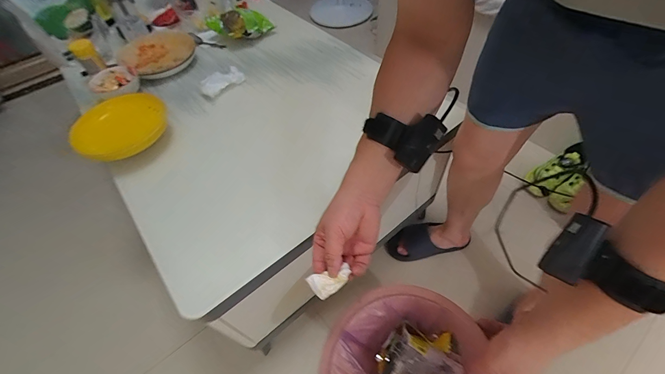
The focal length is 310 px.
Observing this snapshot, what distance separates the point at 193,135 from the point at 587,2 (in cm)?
71.6

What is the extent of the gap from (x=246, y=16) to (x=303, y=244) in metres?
0.67

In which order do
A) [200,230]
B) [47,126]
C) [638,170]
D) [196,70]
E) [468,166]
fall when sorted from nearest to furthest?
[638,170], [468,166], [200,230], [196,70], [47,126]

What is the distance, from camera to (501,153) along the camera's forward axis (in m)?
0.57

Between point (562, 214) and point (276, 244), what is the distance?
87.2 cm

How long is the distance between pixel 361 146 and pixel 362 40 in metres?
1.44

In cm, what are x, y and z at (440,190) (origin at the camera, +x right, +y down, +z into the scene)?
(31.8, 1.0, 90.3)

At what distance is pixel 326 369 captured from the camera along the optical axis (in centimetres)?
47.6

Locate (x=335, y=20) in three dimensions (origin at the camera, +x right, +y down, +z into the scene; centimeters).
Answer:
(1.7, -90.3, 165.6)

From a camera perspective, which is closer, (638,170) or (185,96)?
(638,170)

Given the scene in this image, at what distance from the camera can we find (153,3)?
2.782ft

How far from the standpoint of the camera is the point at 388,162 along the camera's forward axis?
1.339ft

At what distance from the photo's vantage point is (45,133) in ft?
3.10

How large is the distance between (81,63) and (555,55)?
0.85 m

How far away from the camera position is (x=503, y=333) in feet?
1.18

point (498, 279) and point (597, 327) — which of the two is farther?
point (498, 279)

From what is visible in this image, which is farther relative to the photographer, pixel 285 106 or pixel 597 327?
pixel 285 106

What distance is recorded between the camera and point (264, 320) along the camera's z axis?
665 mm

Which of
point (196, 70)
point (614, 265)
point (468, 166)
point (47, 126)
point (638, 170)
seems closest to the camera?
point (614, 265)

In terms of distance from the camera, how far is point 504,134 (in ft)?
1.79

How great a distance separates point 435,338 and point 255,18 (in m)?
0.90

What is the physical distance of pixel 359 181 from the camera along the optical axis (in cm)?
40.8

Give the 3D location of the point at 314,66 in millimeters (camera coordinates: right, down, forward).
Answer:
(-49, -331, 839)
